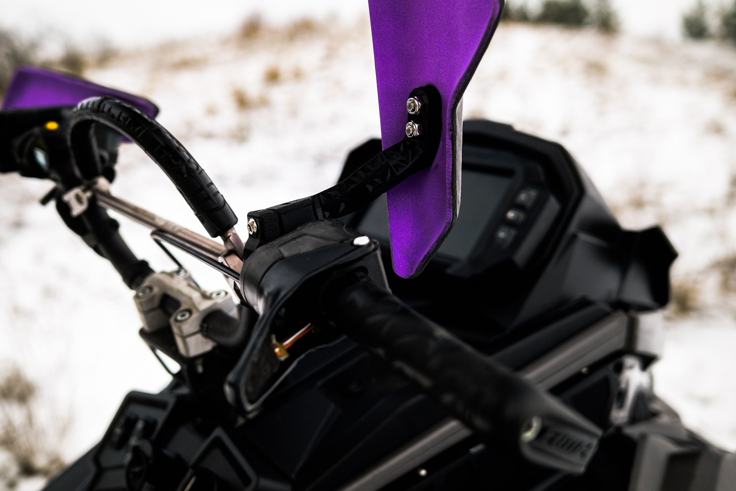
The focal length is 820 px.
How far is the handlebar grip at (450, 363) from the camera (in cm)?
41.4
